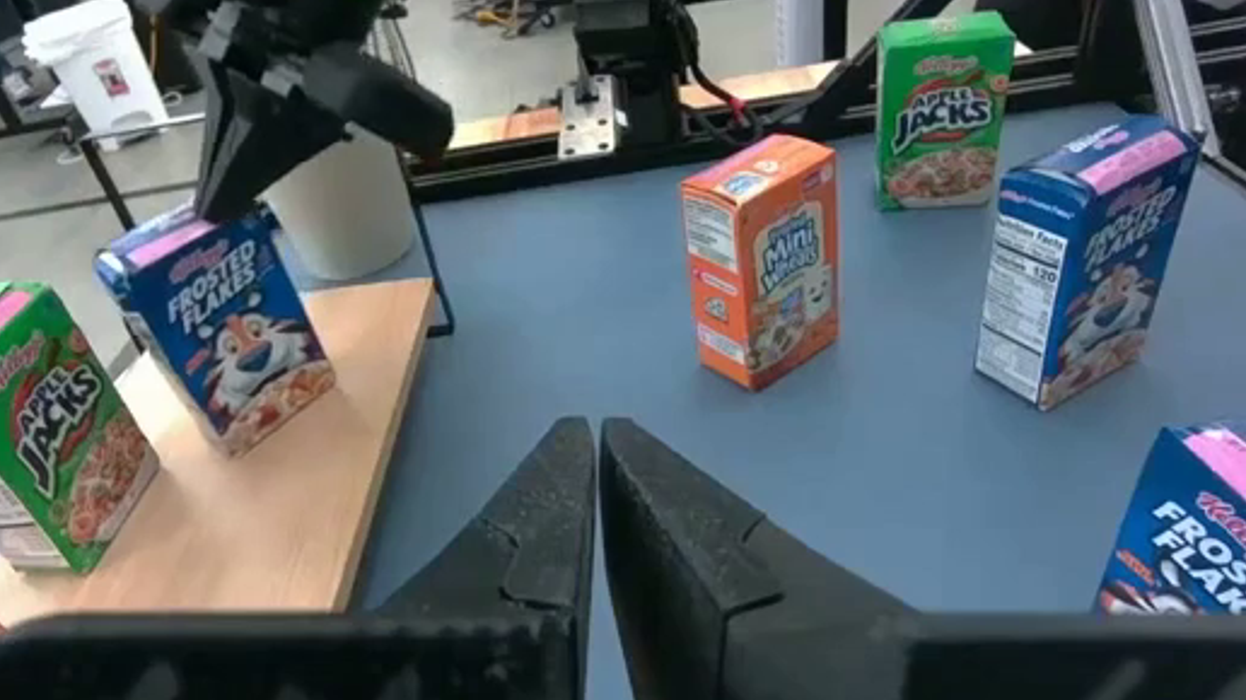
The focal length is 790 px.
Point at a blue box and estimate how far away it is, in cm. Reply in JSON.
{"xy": [1092, 199], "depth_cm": 32.3}
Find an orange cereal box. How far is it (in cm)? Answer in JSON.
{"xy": [761, 201], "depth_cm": 38.1}
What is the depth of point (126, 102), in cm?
342.3
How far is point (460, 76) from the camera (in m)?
3.288
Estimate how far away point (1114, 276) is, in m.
0.356
